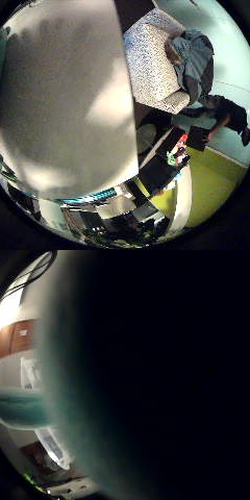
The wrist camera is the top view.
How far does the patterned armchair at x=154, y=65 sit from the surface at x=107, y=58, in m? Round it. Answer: approx. 0.57 meters
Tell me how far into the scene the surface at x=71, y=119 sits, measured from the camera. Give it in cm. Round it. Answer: approx. 6 centimeters
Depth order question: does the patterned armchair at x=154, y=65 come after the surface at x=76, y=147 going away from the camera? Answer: yes
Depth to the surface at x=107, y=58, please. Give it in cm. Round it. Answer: approx. 5 centimeters
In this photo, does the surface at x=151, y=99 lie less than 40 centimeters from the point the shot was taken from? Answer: no
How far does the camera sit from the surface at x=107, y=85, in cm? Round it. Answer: approx. 6 centimeters
